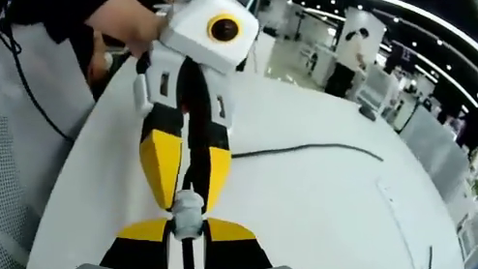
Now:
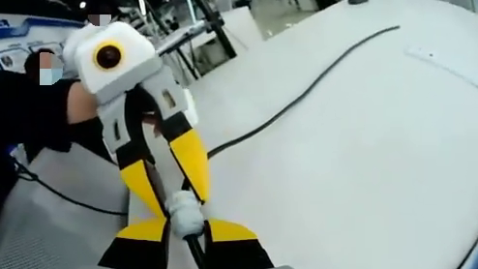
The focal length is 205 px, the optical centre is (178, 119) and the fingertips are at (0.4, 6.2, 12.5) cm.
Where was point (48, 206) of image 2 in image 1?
[2, 84]
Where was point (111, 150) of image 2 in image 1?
[149, 97]
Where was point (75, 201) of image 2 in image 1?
[34, 98]
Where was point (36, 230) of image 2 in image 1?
out of view
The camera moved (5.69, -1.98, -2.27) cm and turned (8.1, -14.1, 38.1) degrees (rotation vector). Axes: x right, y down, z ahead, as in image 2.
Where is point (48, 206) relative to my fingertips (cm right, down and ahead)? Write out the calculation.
In image 1: (2, 84)
Lens distortion: too large to triangulate
Depth by eye ≈ 23.6 cm
Right of the camera ≈ -18.9 cm
Down from the camera ≈ 12.7 cm
Offset = (right, down, depth) - fingertips = (-18.9, 12.7, 23.6) - (0.4, 6.2, 12.5) = (-19.3, 6.5, 11.1) cm
Between the fingers? no
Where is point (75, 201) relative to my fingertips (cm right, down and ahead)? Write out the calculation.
In image 1: (34, 98)
Lens distortion: too large to triangulate
Depth by eye ≈ 26.6 cm
Right of the camera ≈ -15.6 cm
Down from the camera ≈ 12.5 cm
Offset = (right, down, depth) - fingertips = (-15.6, 12.5, 26.6) - (0.4, 6.2, 12.5) = (-16.0, 6.3, 14.1) cm
Between the fingers? no
